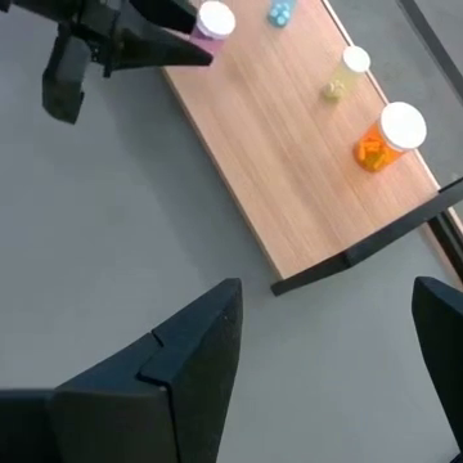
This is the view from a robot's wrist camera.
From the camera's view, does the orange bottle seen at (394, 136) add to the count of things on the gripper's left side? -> no
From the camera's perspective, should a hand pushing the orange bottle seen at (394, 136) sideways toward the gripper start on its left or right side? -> right
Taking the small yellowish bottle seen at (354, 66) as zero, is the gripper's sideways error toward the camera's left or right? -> left
